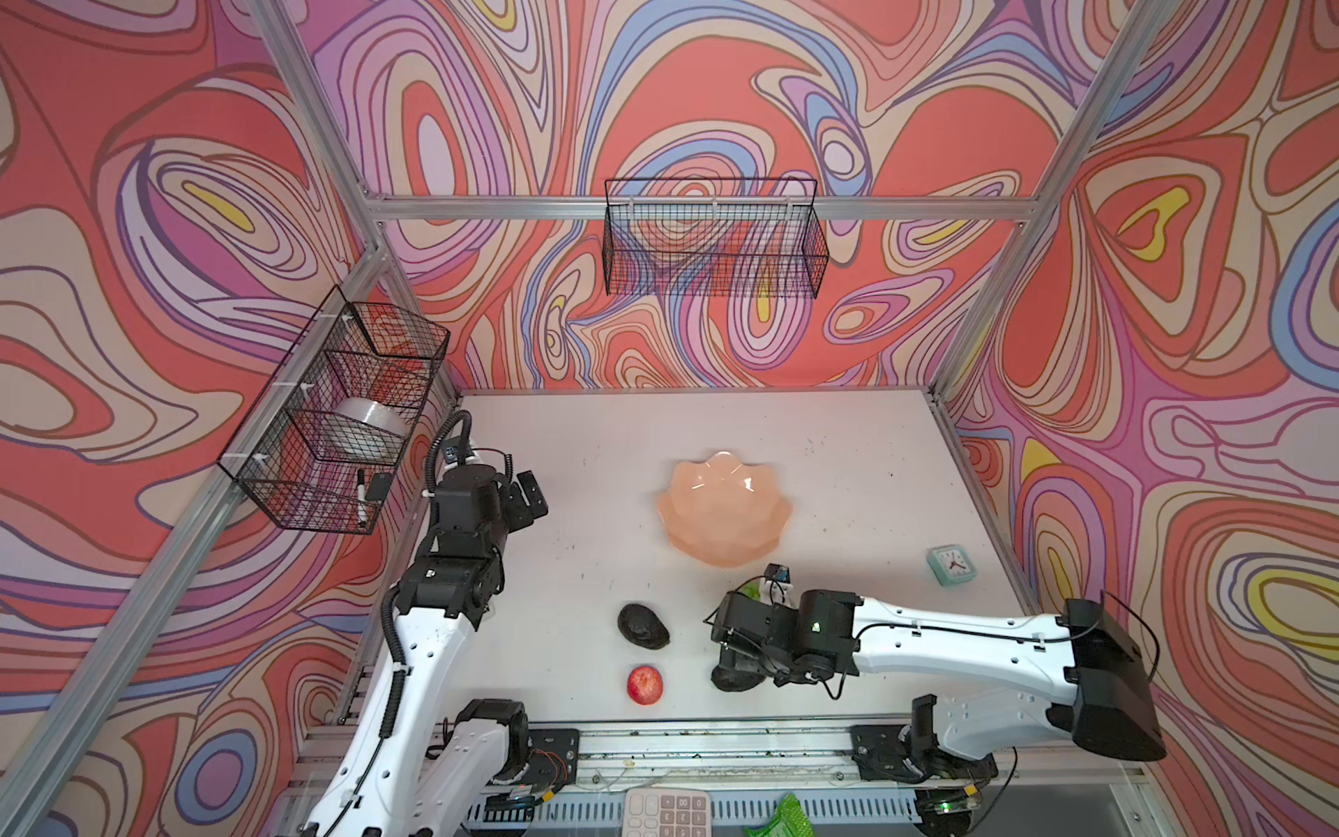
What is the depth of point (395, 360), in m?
1.024
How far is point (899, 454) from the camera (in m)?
1.127
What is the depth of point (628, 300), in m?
1.094
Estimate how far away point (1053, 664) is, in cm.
43.0
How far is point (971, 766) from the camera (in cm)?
63.3
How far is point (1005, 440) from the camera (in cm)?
103.4
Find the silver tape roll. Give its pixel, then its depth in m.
(374, 413), 0.752 m
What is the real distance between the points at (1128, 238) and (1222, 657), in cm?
58.5
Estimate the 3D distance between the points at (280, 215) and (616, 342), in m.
0.623
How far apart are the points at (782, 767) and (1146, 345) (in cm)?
79.8
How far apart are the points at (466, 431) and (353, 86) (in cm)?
61.4
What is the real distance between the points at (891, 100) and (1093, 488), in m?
0.703
